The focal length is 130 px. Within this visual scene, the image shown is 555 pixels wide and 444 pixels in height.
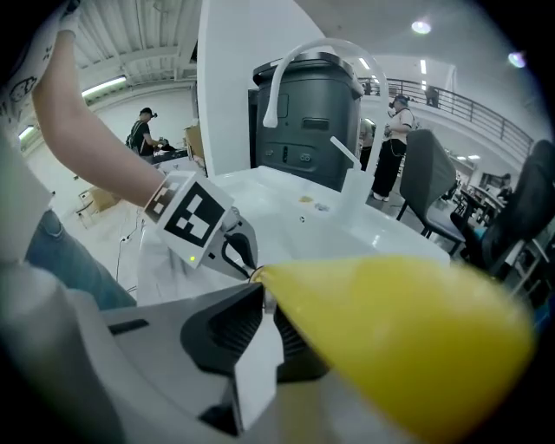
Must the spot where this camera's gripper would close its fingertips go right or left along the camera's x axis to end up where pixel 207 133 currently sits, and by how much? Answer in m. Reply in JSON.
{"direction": "left", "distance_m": 0.323}

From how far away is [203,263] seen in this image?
0.164m

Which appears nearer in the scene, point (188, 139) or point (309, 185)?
point (309, 185)

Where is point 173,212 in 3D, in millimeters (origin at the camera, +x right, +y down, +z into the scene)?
(-81, -8, 96)

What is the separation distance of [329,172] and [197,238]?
0.623 m

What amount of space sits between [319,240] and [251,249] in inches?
6.79

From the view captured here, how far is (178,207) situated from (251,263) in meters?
0.166

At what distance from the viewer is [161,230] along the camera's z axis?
0.292 ft

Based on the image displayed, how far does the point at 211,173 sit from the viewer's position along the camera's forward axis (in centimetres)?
74.7

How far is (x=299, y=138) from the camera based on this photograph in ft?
1.854

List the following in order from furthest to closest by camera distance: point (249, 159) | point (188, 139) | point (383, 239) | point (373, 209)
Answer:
1. point (188, 139)
2. point (249, 159)
3. point (373, 209)
4. point (383, 239)

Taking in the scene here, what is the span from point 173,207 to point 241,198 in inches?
14.58

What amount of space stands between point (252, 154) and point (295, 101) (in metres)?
0.416

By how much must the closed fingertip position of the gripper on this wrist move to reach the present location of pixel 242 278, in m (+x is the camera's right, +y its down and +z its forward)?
(-0.043, 0.048, 0.110)

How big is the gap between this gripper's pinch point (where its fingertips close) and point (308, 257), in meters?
0.266

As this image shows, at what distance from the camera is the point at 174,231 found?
0.099m

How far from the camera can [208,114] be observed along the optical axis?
512 mm

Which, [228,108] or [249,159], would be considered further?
[249,159]

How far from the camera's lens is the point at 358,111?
0.486 m

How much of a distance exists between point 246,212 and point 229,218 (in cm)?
23.3

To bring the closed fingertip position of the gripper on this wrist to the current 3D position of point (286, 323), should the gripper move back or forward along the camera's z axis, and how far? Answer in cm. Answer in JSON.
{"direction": "back", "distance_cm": 2.9}

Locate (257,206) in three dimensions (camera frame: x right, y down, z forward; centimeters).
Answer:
(-4.4, -4.6, 42.1)

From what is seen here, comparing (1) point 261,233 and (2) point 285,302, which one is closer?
(2) point 285,302

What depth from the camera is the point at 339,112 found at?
43.2 centimetres

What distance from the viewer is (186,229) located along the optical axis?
0.109 metres

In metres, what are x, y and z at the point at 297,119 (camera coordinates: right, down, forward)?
(0.124, -0.482, 0.523)

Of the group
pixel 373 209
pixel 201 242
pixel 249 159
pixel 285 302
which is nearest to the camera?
pixel 285 302
